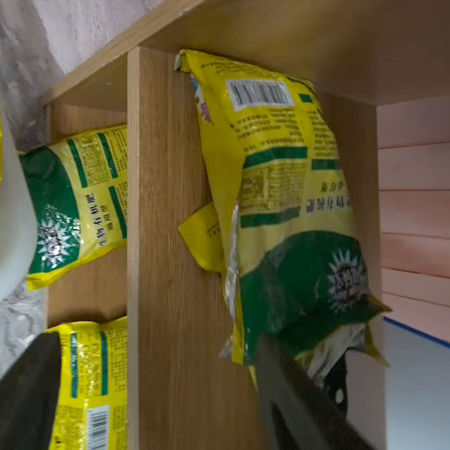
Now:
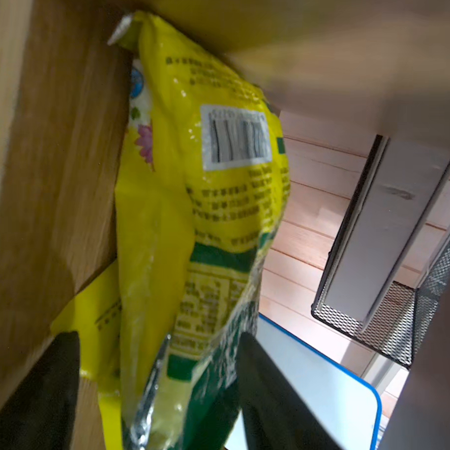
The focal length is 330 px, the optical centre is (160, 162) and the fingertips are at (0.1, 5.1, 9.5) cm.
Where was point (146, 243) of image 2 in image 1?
[221, 168]
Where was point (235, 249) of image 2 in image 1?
[264, 147]
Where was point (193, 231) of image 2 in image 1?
[242, 150]
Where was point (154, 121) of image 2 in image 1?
[205, 98]
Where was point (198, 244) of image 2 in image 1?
[247, 156]
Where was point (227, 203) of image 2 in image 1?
[252, 123]
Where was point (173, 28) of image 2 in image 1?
[204, 52]
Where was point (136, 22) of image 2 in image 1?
[182, 55]
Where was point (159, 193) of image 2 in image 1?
[221, 138]
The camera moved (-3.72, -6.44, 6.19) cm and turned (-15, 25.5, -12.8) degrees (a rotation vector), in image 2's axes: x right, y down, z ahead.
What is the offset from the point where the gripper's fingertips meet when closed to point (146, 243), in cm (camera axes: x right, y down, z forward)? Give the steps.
Match in image 1: (221, 168)
Lens distortion: small
With the camera's turn undone = (221, 168) rotated by (15, -25.5, 12.8) degrees = (79, 76)
Parallax in y = 76 − 243 = -167 px
Pixels from centre = 76 − 162 = -86 px
Depth = (focal length × move down − pixels from centre × move ahead) ÷ parallax = (330 × (-6.44) − (-86) × 6.19) ÷ (-167) = (-2125.2 − (-532.34)) ÷ (-167) = -1592.86 ÷ (-167) = 9.5 cm
Right of the camera ≈ -0.4 cm
Down from the camera ≈ 2.2 cm
From the fingertips = (right, down, depth) − fingertips = (-0.4, 2.2, 9.5) − (0.1, 5.1, 9.5) = (-0.5, -2.9, 0.0) cm
Would closing now pinch that exact spot? no
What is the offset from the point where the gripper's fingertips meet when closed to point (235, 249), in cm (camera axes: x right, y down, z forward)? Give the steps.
Match in image 1: (264, 147)
Lens distortion: small
With the camera's turn undone = (264, 147) rotated by (15, -25.5, 12.8) degrees = (126, 66)
Parallax in y = 66 − 249 = -183 px
Pixels from centre = 66 − 162 = -96 px
Depth = (focal length × move down − pixels from centre × move ahead) ÷ parallax = (330 × (-6.44) − (-96) × 6.19) ÷ (-183) = (-2125.2 − (-594.24)) ÷ (-183) = -1530.96 ÷ (-183) = 8.4 cm
Right of the camera = (x − centre x) × depth ÷ focal length = (235 − 160) × 8.4 ÷ 330 = 1.9 cm
Down from the camera = (y − centre y) × depth ÷ focal length = (249 − 162) × 8.4 ÷ 330 = 2.2 cm
From the fingertips = (right, down, depth) − fingertips = (1.9, 2.2, 8.4) − (0.1, 5.1, 9.5) = (1.8, -2.9, -1.1) cm
Would closing now pinch that exact spot? no
